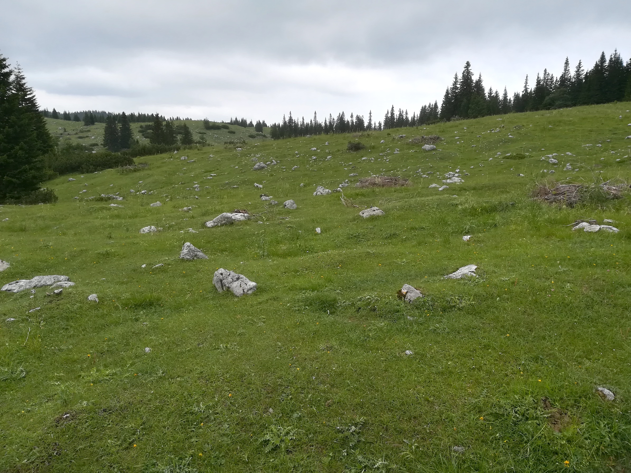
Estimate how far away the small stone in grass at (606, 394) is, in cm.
546.1
